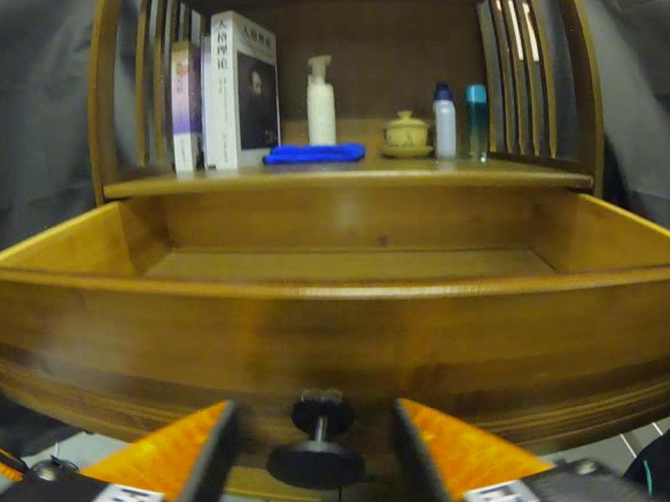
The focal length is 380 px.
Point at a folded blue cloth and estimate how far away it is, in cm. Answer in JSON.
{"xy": [316, 153], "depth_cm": 53.5}
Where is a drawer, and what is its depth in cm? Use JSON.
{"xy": [348, 337], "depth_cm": 13.5}
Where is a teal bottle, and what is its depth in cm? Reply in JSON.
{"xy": [476, 122], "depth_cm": 54.2}
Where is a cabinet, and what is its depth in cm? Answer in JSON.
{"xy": [348, 51], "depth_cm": 60.3}
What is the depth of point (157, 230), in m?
0.45
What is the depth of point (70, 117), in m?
0.83
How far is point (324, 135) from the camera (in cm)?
56.4
